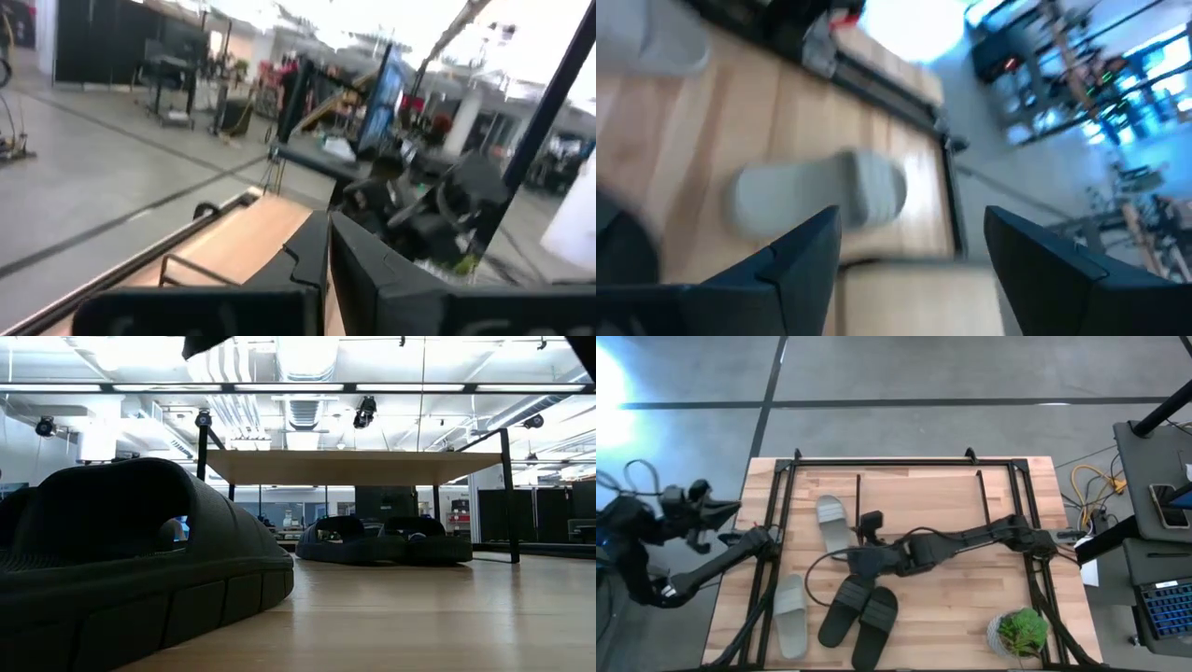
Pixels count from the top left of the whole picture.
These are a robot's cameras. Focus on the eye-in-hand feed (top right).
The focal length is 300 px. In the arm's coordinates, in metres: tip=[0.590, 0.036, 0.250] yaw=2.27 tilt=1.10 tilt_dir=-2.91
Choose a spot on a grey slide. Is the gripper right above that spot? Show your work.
Grey slide: pixel (819, 191)
Where the gripper would land: (714, 300)
Gap right in the picture ≈ 0.071 m
Gap up in the picture ≈ 0.125 m
Picture right, in the arm's axes = (cos(yaw), sin(yaw)) = (cos(2.27), sin(2.27)) = (-0.644, 0.765)
Picture up, in the arm's axes = (-sin(yaw), cos(yaw)) = (-0.765, -0.644)
Move = gap right × picture right + gap up × picture up = 0.071 × (-0.644, 0.765) + 0.125 × (-0.765, -0.644) = (-0.141, -0.026) m
Goal = tip + move = (0.590, 0.036) + (-0.141, -0.026) = (0.449, 0.010) m
Distance to move = √((-0.141)² + (-0.026)²) = 0.143 m
Lined up (within 0.02 m)? 0.143 ≥ 0.02, so no
